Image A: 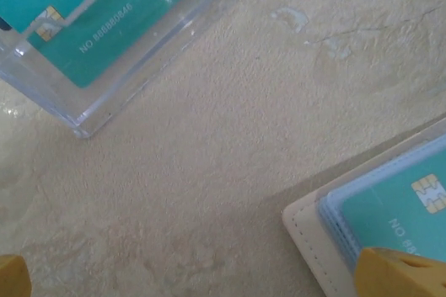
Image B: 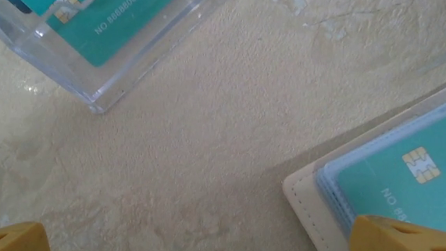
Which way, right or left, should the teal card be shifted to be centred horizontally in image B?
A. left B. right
A
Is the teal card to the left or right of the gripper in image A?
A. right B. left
A
